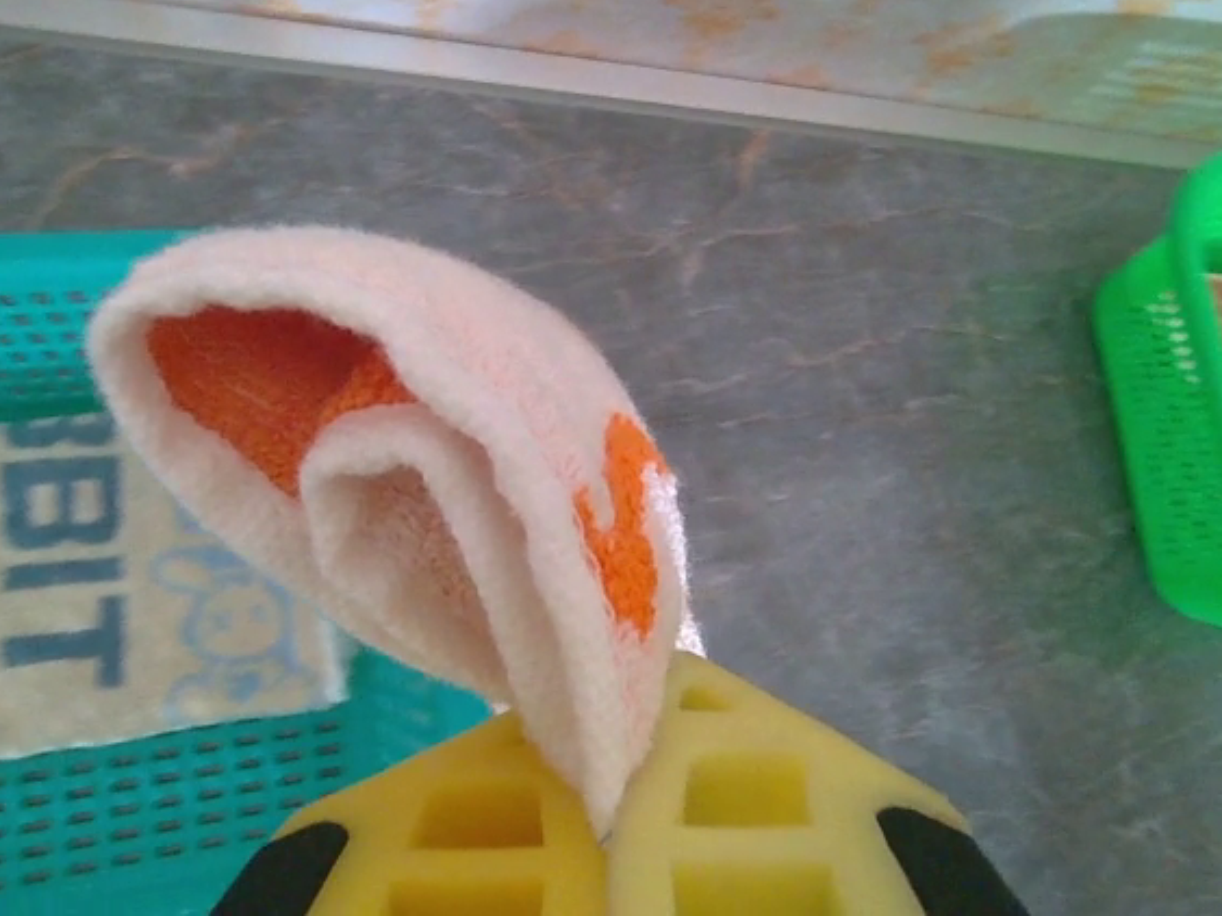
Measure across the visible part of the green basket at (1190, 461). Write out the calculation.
True size ≈ 22.4 cm
Edge pixels: (1200, 168), (1200, 619)
Size in the image = 619 − 168 = 451 px
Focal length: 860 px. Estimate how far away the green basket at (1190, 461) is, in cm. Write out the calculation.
Distance = focal length × true size ÷ size in the image = 860 × 22.4 ÷ 451 = 42.7 cm
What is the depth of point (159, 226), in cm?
37.7
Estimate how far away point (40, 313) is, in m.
0.285
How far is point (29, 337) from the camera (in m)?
0.298
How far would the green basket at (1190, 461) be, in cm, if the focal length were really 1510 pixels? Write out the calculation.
Distance = focal length × true size ÷ size in the image = 1510 × 22.4 ÷ 451 = 75.0 cm
